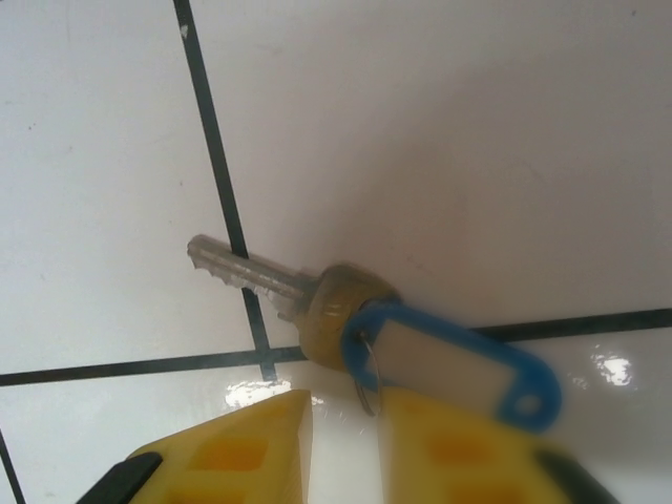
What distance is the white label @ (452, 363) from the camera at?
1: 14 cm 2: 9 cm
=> 2
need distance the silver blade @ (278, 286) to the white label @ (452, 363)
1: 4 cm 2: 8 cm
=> 1
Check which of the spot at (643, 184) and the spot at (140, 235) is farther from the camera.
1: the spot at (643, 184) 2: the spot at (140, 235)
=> 2
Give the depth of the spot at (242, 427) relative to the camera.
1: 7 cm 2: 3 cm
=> 1
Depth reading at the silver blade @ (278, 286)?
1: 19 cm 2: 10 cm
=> 2
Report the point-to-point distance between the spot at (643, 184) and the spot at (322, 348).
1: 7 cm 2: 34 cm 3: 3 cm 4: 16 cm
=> 1
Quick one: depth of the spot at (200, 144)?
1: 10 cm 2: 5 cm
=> 1
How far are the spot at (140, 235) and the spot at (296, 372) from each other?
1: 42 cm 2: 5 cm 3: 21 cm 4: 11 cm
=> 2
